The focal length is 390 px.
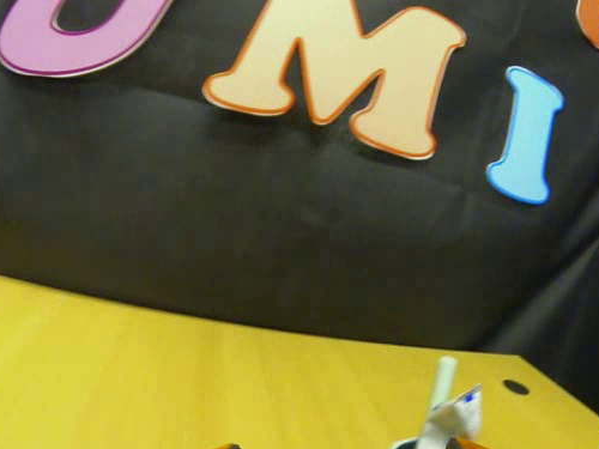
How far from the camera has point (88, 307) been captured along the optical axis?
17.68 inches

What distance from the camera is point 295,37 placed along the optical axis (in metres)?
0.469

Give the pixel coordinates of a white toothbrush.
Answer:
(442, 380)

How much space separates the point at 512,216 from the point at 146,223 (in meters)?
0.567

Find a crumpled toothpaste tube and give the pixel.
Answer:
[447, 434]

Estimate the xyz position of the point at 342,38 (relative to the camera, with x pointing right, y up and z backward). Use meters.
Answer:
(0.049, 0.301, -0.482)

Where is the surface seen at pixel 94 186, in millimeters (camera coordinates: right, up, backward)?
(-269, 67, -453)

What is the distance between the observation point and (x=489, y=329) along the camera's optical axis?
645mm

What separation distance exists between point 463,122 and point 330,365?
0.455 metres

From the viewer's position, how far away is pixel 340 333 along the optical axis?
573 mm

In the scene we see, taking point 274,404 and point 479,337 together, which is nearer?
point 274,404

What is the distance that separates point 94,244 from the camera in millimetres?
468

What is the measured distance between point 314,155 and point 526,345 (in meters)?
0.615

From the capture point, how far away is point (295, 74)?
481 mm

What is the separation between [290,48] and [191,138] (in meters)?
0.188

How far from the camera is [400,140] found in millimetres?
529

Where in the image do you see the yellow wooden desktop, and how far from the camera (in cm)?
(85, 410), 26.4 cm

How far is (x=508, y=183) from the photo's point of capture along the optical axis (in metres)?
0.568

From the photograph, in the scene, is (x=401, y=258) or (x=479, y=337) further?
(x=479, y=337)

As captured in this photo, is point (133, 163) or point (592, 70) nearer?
point (133, 163)
